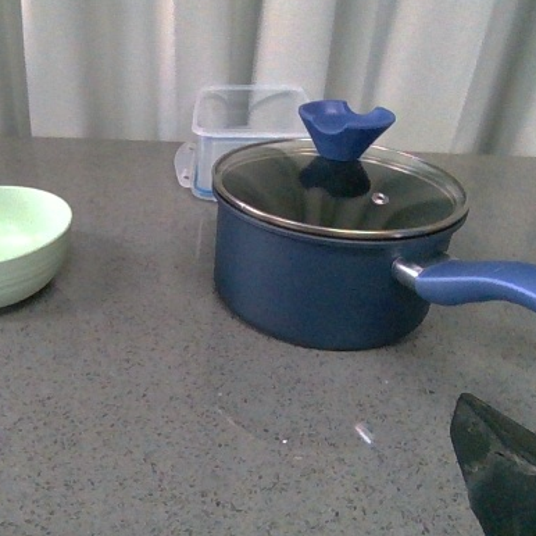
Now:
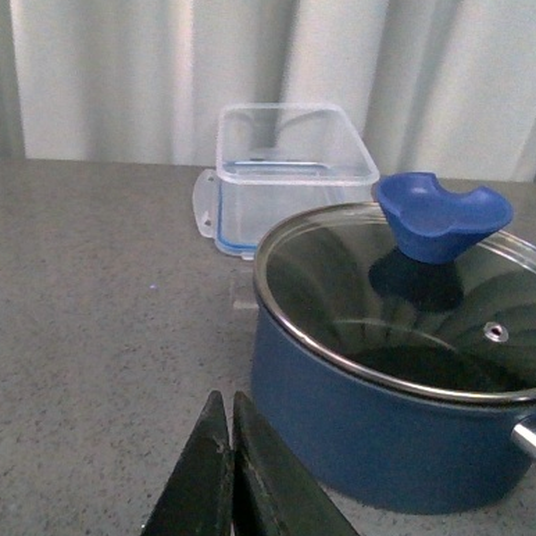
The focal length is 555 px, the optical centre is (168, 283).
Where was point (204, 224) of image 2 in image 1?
[184, 178]
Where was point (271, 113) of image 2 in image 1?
[243, 95]
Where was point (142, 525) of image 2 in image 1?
[126, 356]
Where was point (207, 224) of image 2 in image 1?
[186, 178]
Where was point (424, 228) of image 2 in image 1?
[331, 129]
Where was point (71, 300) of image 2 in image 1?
[72, 229]
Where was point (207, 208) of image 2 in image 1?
[186, 167]
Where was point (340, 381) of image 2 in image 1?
[270, 235]
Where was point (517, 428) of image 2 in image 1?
[395, 262]
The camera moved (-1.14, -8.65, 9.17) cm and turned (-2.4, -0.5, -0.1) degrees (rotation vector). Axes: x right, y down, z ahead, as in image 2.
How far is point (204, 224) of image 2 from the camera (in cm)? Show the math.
In image 1: (184, 178)
Lens distortion: small
Without the rotation = (184, 178) rotated by (2.4, 0.5, 0.1) degrees = (189, 154)
Disparity in y = 154 - 224 = -70 px
Pixels from centre = 154 - 283 = -129 px
Depth = (focal length * move down - pixels from centre * move ahead) / disparity = (555 * (-8.65) - (-129) * 9.17) / (-70) = (-4800.75 - (-1182.93)) / (-70) = -3617.82 / (-70) = 51.7 cm
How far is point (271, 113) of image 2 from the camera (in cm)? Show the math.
In image 1: (243, 95)
Lens distortion: small
Without the rotation = (243, 95) rotated by (2.4, 0.5, 0.1) degrees = (249, 69)
Disparity in y = 69 - 113 = -44 px
Pixels from centre = 69 - 283 = -214 px
Depth = (focal length * move down - pixels from centre * move ahead) / disparity = (555 * (-8.65) - (-214) * 9.17) / (-44) = (-4800.75 - (-1962.38)) / (-44) = -2838.37 / (-44) = 64.5 cm
